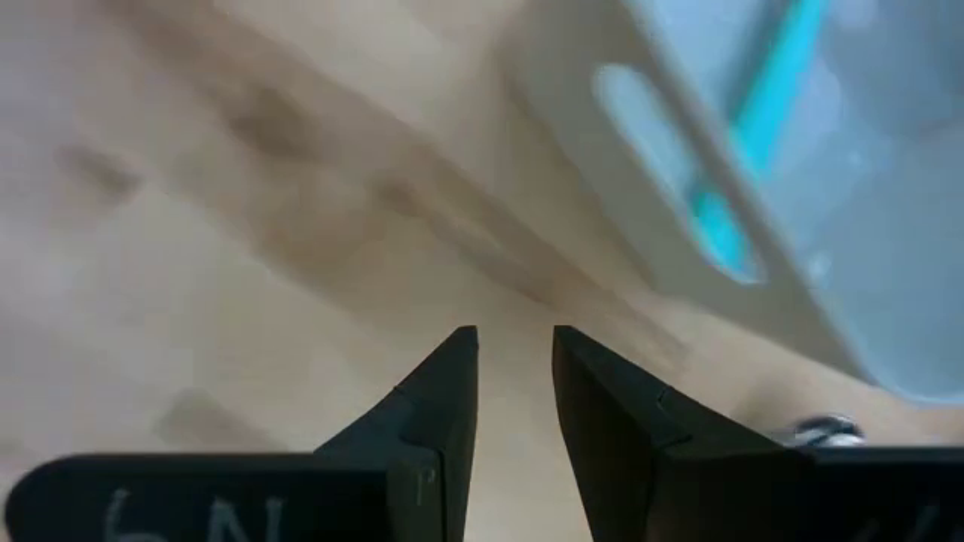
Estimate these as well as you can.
The lateral move that lines the hand up with the white bin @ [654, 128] is 50 mm right.
Ignoring sideways offset, the white bin is ahead of the fingertips along the approach axis by 79 mm.
